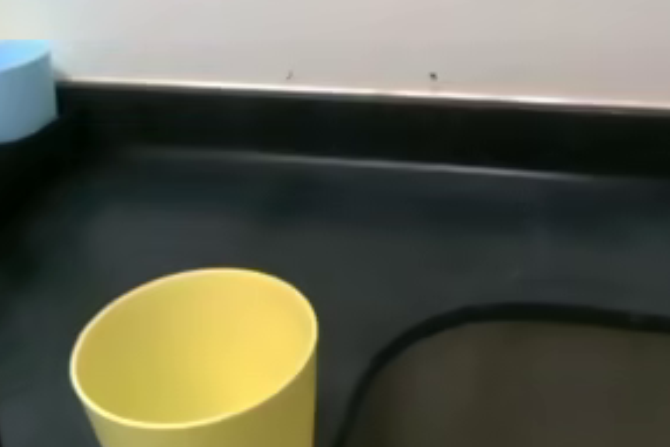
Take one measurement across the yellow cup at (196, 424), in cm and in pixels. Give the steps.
Actual span ~ 6.7 cm
Edges: (94, 424), (312, 424)
Span in pixels = 312 - 94 = 218 px
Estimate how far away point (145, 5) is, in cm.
53.2
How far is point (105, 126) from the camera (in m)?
0.57
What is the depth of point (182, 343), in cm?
27.4
